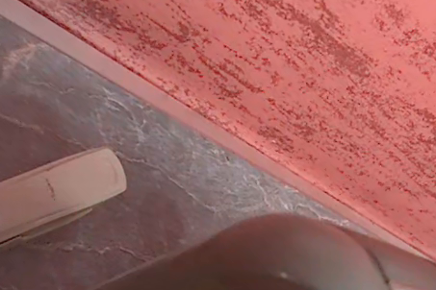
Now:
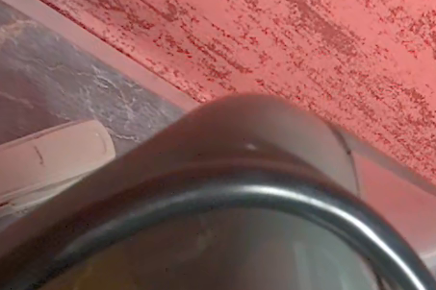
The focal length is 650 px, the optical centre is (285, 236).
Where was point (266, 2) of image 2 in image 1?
[279, 24]
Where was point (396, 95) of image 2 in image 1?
[407, 115]
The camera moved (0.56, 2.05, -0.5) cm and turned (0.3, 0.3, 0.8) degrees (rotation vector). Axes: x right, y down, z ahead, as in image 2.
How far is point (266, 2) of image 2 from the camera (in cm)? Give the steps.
Same point in image 1: (279, 24)
Lens distortion: small, but non-square pixels can throw off triangulation
Depth: about 49.0 cm
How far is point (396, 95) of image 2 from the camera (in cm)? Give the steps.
Same point in image 1: (407, 115)
Lens distortion: small, but non-square pixels can throw off triangulation
Depth: about 61.0 cm
